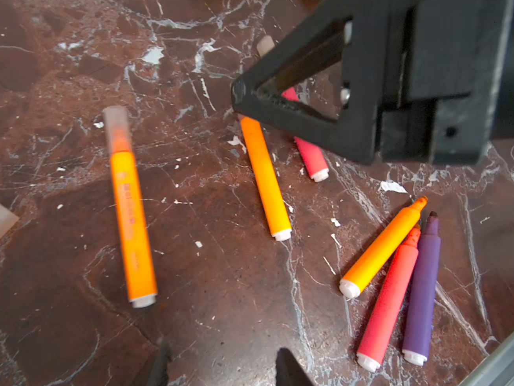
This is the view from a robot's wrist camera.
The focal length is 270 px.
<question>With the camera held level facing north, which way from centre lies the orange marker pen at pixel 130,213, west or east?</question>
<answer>West.</answer>
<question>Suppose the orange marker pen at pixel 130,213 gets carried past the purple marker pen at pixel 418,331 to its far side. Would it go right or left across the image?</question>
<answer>Right.</answer>
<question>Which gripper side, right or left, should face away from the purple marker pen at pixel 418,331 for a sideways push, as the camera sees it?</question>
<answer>Left.</answer>
